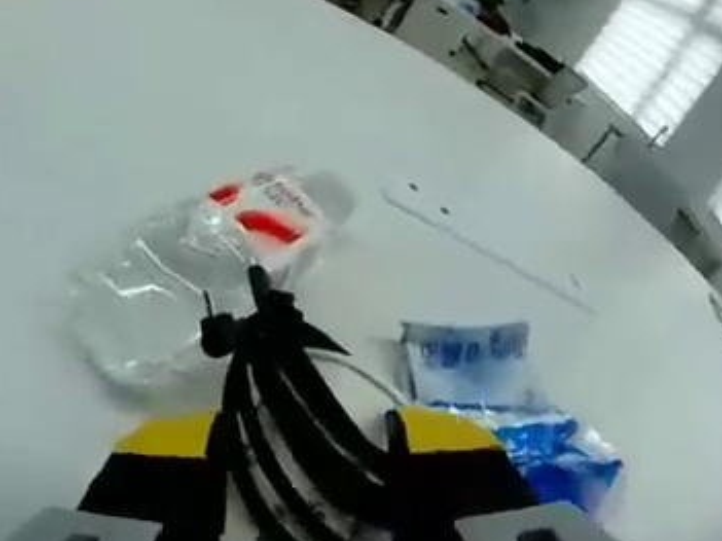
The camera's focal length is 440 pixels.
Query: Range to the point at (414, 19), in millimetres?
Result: ~2631 mm
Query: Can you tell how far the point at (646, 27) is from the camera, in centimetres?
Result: ~296.8 cm
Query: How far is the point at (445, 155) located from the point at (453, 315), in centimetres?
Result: ~25.2 cm
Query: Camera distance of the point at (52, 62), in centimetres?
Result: ~24.6 cm
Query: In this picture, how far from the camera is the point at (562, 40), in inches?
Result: ~165.4 in
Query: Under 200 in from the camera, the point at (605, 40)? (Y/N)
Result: Y
